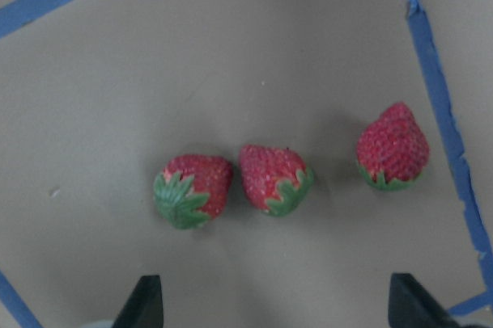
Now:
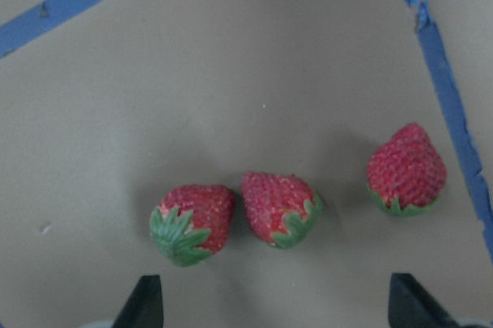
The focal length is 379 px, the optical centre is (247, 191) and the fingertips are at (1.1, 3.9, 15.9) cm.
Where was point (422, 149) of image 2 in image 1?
[406, 126]
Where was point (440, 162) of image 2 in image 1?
[424, 140]
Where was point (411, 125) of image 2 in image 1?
[397, 104]
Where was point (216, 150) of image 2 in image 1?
[217, 123]
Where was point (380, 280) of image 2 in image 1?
[366, 254]
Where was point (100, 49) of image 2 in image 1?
[113, 23]
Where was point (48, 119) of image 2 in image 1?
[62, 88]
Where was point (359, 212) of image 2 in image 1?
[348, 187]
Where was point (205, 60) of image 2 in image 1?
[209, 38]
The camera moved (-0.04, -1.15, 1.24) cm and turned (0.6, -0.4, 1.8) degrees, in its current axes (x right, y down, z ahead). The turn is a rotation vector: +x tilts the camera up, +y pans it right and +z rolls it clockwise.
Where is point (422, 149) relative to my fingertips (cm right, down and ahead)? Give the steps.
Same point in image 1: (406, 126)
Lens distortion: small
Corrected for the turn = (406, 126) rotated by (-0.6, 0.4, -1.8) degrees = (407, 125)
Shift in y = 125 − 149 = -24 px
Pixels from centre = 125 − 191 = -66 px
Depth = (focal length × move down − pixels from centre × move ahead) / shift = (379 × (-1.15) − (-66) × 1.24) / (-24) = (-435.85 − (-81.84)) / (-24) = -354.01 / (-24) = 14.8 cm
Right of the camera = (x − centre x) × depth / focal length = (422 − 247) × 14.8 / 379 = 6.8 cm
Down from the camera = (y − centre y) × depth / focal length = (149 − 191) × 14.8 / 379 = -1.6 cm
From the fingertips = (right, down, depth) − fingertips = (6.8, -1.6, 14.8) − (1.1, 3.9, 15.9) = (5.7, -5.5, -1.1) cm
If I closed now, would that point be between the fingertips? no
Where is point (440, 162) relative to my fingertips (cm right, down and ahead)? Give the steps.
Same point in image 1: (424, 140)
Lens distortion: small
Corrected for the turn = (424, 140) rotated by (-0.6, 0.4, -1.8) degrees = (425, 138)
Shift in y = 138 − 162 = -24 px
Pixels from centre = 138 − 191 = -53 px
Depth = (focal length × move down − pixels from centre × move ahead) / shift = (379 × (-1.15) − (-53) × 1.24) / (-24) = (-435.85 − (-65.72)) / (-24) = -370.13 / (-24) = 15.4 cm
Right of the camera = (x − centre x) × depth / focal length = (440 − 247) × 15.4 / 379 = 7.8 cm
Down from the camera = (y − centre y) × depth / focal length = (162 − 191) × 15.4 / 379 = -1.2 cm
From the fingertips = (right, down, depth) − fingertips = (7.8, -1.2, 15.4) − (1.1, 3.9, 15.9) = (6.7, -5.1, -0.5) cm
If I closed now, would that point be between the fingertips? no
